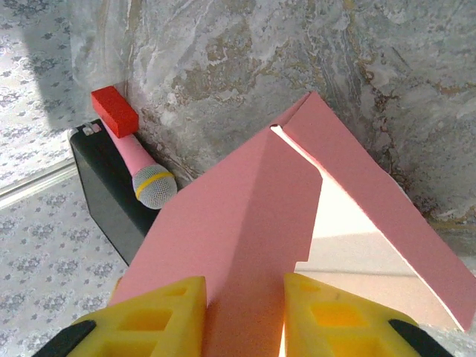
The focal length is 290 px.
- What does the red block measure across?
- 3.7 cm
- Sanity check: how long is the red block really?
- 6.8 cm
- I need to know which of the black case and the pink toy microphone is farther from the camera.
- the black case
- what's the real distance the pink toy microphone at (154,184) to the red block at (111,107)
- 11.1 cm
